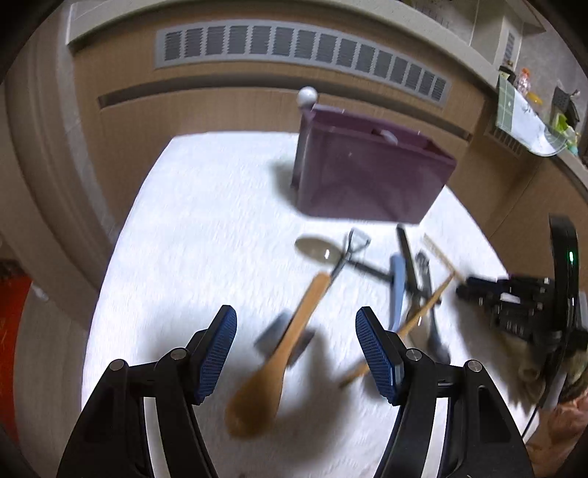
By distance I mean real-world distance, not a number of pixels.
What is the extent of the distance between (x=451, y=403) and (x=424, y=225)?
0.276 metres

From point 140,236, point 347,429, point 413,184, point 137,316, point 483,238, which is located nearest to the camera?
point 347,429

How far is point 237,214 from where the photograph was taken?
236 mm

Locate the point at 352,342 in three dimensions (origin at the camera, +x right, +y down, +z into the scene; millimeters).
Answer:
(46, 75, 164)

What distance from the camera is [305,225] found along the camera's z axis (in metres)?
0.240

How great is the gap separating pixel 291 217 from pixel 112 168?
17.66 inches

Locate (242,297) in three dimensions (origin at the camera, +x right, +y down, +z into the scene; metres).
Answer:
(-0.042, 0.040, 0.176)

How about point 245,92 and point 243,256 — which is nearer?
point 243,256

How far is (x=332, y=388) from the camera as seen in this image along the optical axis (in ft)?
0.454

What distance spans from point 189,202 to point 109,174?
1.168ft

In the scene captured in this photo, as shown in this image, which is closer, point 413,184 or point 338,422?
point 338,422

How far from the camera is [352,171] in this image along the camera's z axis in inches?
8.05

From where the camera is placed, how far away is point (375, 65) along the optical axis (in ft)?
0.972

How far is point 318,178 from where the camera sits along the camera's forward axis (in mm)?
209

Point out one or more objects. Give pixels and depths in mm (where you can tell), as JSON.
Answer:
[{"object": "grey vent", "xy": [301, 52]}, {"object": "wooden spoon", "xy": [279, 353], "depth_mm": 145}]

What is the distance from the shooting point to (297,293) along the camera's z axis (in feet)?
0.612

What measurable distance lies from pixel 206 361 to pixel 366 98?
478 mm

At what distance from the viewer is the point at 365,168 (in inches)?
7.92
